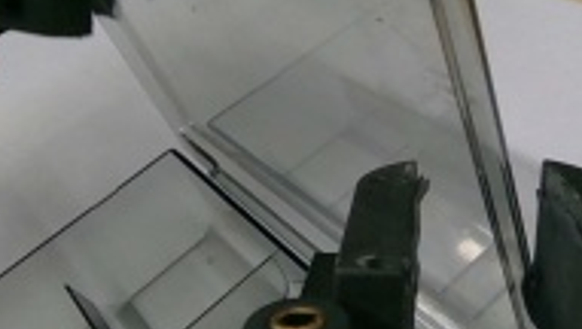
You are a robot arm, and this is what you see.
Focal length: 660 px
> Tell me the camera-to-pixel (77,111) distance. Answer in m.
0.42 m
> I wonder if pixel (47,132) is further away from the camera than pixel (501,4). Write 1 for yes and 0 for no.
1
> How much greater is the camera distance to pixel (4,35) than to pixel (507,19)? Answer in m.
0.23 m
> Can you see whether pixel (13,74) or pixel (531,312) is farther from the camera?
Pixel (13,74)
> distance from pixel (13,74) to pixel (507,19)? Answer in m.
0.34 m
